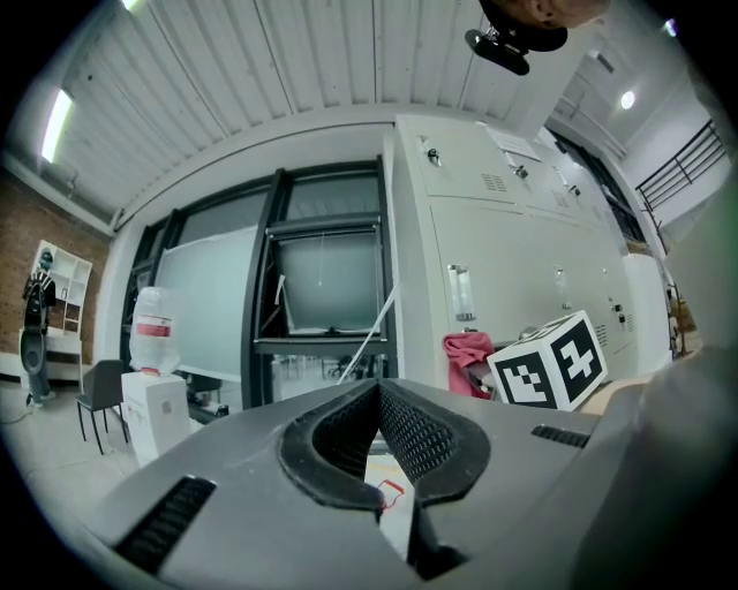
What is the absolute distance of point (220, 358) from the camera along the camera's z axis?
1.057m

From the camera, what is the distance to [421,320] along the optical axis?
0.368 meters

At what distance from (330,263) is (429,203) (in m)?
1.019

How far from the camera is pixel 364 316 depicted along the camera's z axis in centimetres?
127.5

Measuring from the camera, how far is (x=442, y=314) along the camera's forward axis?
0.296 meters

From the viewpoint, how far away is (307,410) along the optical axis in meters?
0.068

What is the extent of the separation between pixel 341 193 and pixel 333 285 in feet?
2.865

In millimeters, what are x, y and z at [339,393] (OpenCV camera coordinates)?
(-19, 55, 87)

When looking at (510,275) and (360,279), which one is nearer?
(510,275)

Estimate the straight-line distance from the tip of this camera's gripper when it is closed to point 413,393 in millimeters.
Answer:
27

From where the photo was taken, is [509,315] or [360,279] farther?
[360,279]

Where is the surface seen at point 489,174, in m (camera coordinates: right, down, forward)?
(0.326, -0.334, 0.380)

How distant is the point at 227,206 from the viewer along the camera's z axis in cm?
145.2

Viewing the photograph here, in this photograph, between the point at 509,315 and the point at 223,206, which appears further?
the point at 223,206

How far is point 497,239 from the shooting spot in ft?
1.080

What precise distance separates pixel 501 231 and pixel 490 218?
0.038 m

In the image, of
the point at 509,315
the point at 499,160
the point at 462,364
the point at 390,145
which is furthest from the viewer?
the point at 390,145

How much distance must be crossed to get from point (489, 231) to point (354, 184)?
4.861 feet

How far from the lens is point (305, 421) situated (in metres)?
0.060

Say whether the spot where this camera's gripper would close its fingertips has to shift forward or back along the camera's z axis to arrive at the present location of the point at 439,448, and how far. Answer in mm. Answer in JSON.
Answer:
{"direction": "back", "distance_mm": 55}

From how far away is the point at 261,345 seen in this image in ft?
3.188

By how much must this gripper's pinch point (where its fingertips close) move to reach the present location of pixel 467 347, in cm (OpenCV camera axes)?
(12.4, 2.3, 11.2)

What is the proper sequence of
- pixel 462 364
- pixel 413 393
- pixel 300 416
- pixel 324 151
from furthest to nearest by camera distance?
pixel 324 151 → pixel 462 364 → pixel 413 393 → pixel 300 416

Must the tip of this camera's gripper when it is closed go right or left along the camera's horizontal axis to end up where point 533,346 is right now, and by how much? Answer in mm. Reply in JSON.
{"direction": "right", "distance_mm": 116}

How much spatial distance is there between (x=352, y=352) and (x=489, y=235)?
84.4 cm

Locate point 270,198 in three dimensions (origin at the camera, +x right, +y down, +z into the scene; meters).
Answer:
(-0.852, -0.782, 1.213)

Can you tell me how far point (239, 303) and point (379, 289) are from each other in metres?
1.077
